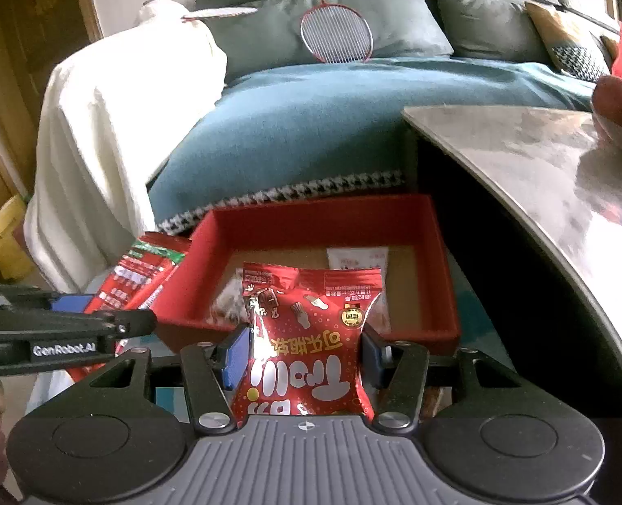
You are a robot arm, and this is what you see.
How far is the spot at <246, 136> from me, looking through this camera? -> Roughly 36.7 cm.
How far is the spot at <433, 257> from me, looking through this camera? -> Roughly 28.7 cm.
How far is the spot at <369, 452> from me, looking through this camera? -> Roughly 4.7 cm.
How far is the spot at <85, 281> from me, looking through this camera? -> Roughly 47.3 cm.
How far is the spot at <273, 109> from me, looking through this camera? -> Roughly 38.9 cm.
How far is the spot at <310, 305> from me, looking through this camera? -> Roughly 14.1 cm.
